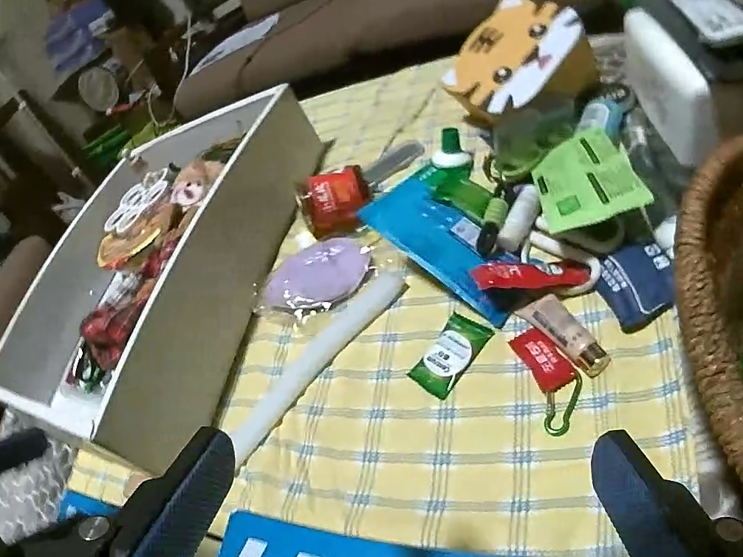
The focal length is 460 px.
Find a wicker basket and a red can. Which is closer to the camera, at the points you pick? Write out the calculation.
Wicker basket: at (710, 346), depth ≈ 16.5 cm
Red can: at (333, 199), depth ≈ 38.2 cm
Comparison: 16.5 < 38.2
Closer: wicker basket
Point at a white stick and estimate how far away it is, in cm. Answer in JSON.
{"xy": [318, 361], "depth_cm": 32.9}
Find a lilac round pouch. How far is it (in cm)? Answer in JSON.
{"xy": [322, 276], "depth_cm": 36.5}
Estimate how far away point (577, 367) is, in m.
0.26
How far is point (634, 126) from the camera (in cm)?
35.7
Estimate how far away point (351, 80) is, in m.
1.07
